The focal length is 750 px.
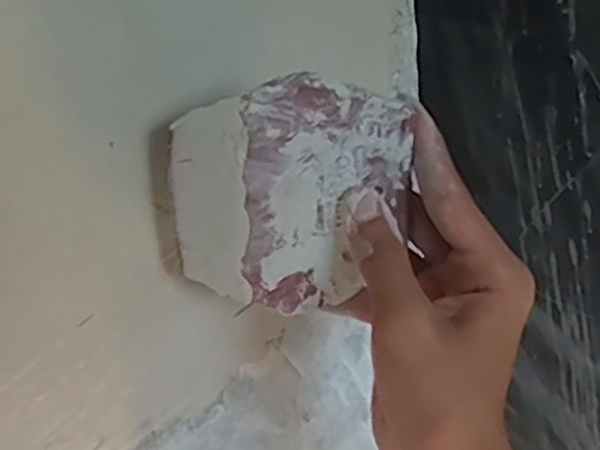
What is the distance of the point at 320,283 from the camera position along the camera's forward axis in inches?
12.49

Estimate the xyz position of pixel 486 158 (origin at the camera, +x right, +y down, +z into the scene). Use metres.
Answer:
(0.137, -0.049, 0.551)

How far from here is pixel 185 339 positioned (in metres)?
0.342

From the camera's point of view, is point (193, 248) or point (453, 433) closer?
point (453, 433)

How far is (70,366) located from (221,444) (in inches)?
4.11

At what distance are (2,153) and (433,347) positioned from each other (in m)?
0.169

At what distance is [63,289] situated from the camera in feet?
0.957

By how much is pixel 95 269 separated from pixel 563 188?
322 millimetres

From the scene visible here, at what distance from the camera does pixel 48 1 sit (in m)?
0.265

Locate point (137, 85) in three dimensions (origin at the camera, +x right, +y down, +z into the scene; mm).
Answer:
(-64, -55, 298)

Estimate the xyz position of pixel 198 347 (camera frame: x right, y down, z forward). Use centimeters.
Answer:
(-4.7, 5.7, 34.9)

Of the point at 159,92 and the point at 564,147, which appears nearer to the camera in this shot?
the point at 159,92

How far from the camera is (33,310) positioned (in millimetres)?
286

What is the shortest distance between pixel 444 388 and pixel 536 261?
1.020 feet

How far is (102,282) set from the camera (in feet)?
0.995

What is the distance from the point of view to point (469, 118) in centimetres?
54.2

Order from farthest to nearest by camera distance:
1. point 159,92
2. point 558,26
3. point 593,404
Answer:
1. point 593,404
2. point 558,26
3. point 159,92

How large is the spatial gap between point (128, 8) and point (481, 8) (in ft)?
0.846

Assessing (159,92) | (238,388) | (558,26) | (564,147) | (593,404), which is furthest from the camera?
(593,404)

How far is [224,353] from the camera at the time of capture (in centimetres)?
36.3

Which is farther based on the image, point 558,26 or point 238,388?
point 558,26

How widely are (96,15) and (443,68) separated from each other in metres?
0.309

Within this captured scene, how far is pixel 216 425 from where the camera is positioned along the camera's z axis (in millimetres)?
370
